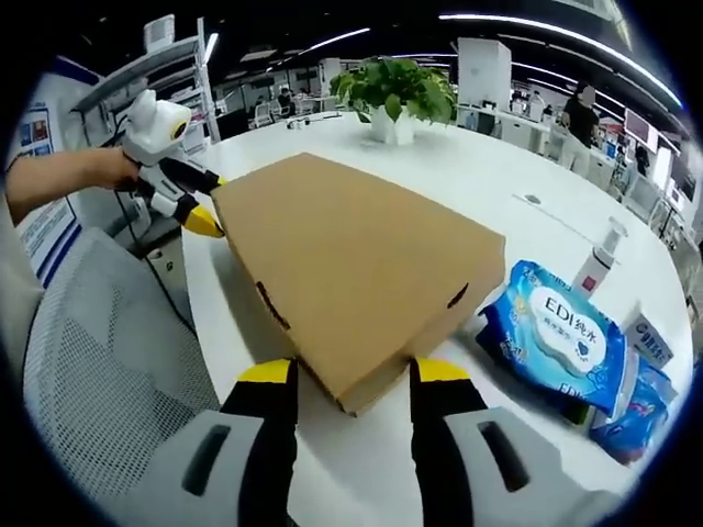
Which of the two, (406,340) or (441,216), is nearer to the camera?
(406,340)

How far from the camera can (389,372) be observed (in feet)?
0.337

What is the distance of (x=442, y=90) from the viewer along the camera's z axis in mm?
489

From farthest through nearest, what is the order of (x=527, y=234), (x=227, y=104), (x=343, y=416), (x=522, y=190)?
1. (x=227, y=104)
2. (x=522, y=190)
3. (x=527, y=234)
4. (x=343, y=416)

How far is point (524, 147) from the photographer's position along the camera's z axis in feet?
6.630

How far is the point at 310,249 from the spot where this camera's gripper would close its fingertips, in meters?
0.076

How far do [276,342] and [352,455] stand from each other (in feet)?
0.396

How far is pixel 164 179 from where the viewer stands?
18.0 cm

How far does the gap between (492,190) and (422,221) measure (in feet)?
1.133

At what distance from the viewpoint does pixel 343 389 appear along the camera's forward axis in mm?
86

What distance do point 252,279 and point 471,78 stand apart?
577.6 centimetres

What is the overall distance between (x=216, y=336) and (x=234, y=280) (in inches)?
3.14

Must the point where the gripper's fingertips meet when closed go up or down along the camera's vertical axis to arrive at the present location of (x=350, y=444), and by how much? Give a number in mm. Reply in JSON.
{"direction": "down", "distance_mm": 78}

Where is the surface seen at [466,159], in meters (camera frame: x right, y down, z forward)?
(0.307, -0.270, 0.530)

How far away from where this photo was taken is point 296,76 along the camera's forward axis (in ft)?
16.326

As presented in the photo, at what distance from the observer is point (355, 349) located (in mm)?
99

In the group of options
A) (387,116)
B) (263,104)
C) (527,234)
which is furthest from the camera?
(263,104)

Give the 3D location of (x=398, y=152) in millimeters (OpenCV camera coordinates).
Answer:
(124, -294, 576)

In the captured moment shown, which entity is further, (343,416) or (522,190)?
(522,190)

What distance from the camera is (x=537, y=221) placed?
310 mm

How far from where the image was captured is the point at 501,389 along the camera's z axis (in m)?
0.141

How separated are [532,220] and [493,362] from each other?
29.1cm

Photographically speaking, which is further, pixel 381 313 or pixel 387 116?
pixel 387 116

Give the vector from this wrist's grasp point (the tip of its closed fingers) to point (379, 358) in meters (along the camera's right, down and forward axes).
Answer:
(0.001, -0.012, -0.033)

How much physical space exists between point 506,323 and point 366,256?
4.89 inches

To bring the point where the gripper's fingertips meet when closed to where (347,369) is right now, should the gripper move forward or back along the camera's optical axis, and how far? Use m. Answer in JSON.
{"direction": "back", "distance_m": 0.035}

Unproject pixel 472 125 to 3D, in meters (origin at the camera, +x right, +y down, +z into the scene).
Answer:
(2.247, -2.501, 3.370)
